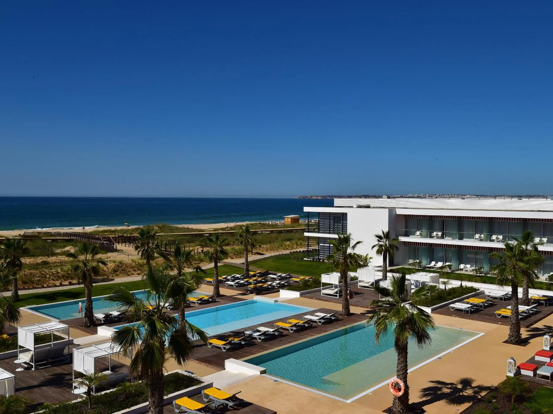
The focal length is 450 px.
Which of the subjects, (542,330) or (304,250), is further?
(304,250)

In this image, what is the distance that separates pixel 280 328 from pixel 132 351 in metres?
12.7

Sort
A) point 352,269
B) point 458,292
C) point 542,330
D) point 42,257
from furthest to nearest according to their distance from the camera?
point 42,257
point 352,269
point 458,292
point 542,330

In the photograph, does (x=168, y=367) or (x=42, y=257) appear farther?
(x=42, y=257)

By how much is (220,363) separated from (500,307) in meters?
19.3

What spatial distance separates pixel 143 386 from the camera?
619 inches

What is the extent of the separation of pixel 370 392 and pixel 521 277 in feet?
33.1

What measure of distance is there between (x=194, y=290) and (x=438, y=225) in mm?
31322

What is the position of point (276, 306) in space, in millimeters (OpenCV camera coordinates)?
(-4, 6893, 31313)

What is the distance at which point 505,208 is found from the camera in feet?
126

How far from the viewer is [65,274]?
3922 cm

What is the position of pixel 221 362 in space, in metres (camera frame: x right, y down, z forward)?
(-2.36, 6.72, 19.55)

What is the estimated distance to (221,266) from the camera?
46154 millimetres

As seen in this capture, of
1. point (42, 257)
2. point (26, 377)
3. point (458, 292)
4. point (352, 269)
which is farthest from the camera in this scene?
point (42, 257)

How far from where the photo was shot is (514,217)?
35846 millimetres

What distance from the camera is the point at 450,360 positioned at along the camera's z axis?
19.4 metres

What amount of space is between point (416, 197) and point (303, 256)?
2707cm

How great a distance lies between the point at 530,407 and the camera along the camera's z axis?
567 inches

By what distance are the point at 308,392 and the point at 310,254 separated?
3377 centimetres

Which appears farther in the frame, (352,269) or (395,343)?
(352,269)

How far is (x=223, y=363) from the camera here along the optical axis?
63.6 ft

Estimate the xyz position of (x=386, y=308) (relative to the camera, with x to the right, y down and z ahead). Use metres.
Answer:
(3.68, 3.41, 15.29)

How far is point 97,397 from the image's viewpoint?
15.0m
